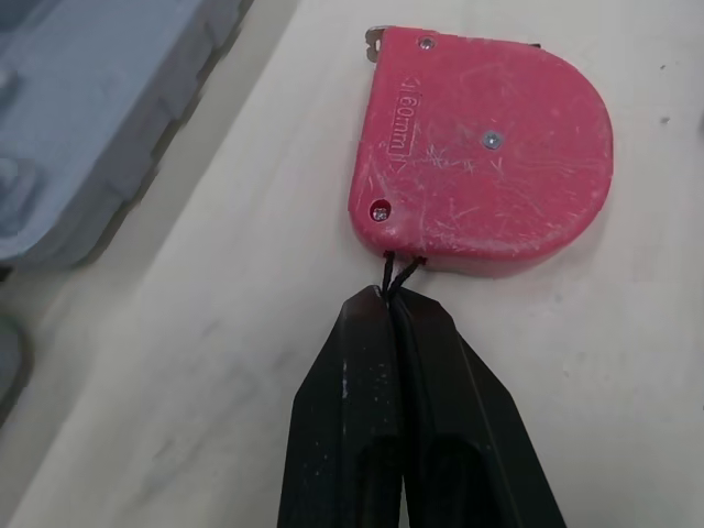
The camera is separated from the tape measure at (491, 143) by 3.9 in.
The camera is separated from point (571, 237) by 3.7 in.
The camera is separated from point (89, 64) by 4.8 in.
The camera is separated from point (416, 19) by 5.2 in.
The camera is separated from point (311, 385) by 2.6 in.
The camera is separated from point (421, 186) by 3.8 in.
